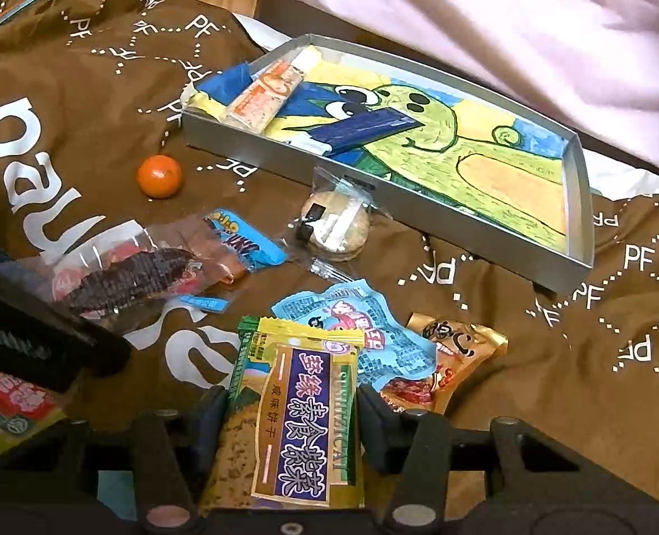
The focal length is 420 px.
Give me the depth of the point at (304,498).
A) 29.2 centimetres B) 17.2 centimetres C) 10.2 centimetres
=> C
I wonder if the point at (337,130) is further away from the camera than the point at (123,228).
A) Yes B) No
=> A
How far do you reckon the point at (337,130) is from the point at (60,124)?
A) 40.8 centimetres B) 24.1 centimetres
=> B
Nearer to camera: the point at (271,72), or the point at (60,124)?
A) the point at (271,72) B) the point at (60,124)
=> B
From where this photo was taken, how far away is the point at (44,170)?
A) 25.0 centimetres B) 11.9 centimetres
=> A
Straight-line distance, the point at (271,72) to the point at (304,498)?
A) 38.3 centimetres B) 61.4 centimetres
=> A
